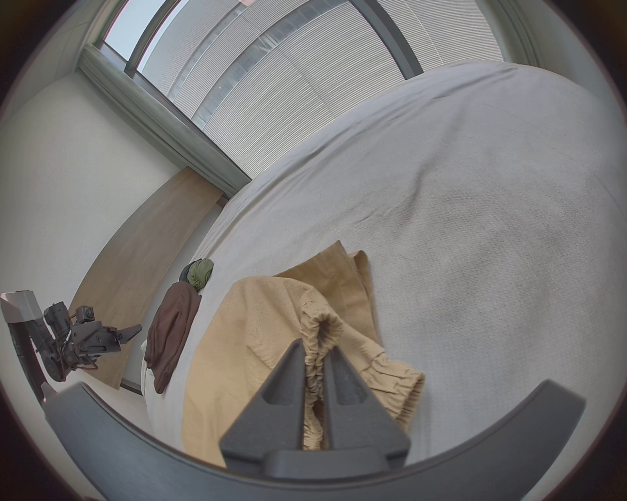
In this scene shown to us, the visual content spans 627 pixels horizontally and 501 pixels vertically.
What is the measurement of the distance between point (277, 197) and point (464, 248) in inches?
17.00

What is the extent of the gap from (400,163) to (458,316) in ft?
0.662

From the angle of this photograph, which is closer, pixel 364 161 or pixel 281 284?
pixel 281 284

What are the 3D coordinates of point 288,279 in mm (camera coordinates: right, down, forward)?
(-20, 23, 136)

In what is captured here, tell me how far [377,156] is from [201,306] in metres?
0.505

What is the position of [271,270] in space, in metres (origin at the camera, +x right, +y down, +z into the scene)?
(-0.062, 0.030, 0.248)

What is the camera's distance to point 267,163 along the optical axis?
3.874 feet

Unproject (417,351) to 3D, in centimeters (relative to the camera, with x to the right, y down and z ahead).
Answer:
(6.4, 6.2, 8.5)

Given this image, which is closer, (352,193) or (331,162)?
(352,193)

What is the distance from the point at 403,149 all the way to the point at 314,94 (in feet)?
3.353

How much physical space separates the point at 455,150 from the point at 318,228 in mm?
207

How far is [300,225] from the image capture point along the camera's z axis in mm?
270

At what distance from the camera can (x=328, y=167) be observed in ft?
1.144

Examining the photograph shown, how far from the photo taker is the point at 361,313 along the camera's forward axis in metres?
0.118

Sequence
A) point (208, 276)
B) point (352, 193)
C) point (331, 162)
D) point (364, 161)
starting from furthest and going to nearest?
1. point (208, 276)
2. point (331, 162)
3. point (364, 161)
4. point (352, 193)

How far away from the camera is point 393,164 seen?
8.21 inches

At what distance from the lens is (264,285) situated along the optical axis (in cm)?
14.5

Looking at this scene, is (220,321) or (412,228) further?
(220,321)

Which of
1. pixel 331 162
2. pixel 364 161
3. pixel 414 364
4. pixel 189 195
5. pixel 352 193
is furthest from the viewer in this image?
pixel 189 195

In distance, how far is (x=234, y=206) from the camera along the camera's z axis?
91.1 centimetres

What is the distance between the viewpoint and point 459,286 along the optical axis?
88 mm

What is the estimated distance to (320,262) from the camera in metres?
0.151

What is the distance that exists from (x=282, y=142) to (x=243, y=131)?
30.1 cm
